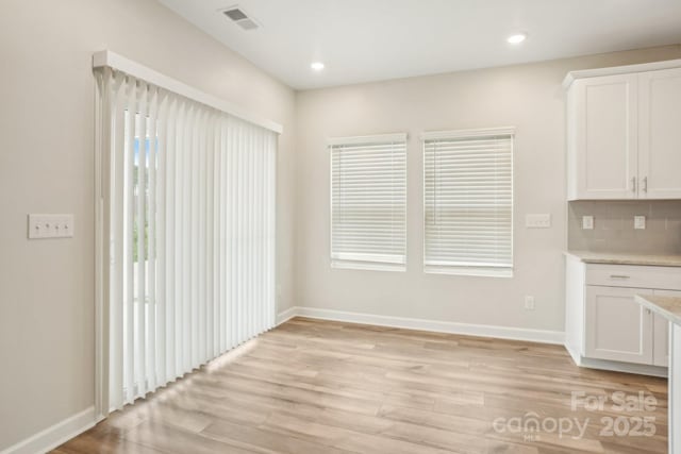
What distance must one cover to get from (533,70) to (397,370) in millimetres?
3113

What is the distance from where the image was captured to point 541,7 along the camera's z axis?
2766 mm

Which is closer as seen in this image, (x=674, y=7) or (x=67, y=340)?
(x=67, y=340)

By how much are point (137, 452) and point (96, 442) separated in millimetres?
286

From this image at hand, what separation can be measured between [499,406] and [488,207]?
2008 millimetres

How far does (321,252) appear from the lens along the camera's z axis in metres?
4.54

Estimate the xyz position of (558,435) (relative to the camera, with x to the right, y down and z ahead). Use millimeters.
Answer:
(1235, 1184, 2150)

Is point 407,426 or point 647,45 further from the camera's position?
point 647,45

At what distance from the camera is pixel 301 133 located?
4594 millimetres

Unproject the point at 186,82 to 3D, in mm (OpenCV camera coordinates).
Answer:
(-1198, -1127, 2951)

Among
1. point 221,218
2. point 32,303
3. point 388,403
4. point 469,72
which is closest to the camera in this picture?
point 32,303

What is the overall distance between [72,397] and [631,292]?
3896mm

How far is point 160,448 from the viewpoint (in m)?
2.03

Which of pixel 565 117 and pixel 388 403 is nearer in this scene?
pixel 388 403

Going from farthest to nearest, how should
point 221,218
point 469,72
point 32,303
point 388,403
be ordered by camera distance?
1. point 469,72
2. point 221,218
3. point 388,403
4. point 32,303

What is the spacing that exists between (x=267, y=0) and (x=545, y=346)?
3.82 metres

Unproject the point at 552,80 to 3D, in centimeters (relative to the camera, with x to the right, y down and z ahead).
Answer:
(204, -141, 365)

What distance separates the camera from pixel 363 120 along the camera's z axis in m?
4.32

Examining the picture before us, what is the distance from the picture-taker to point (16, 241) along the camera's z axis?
189 centimetres

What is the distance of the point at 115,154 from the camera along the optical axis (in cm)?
233

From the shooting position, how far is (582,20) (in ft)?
9.60

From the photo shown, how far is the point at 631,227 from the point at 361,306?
8.96 ft

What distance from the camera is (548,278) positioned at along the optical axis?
3701 mm
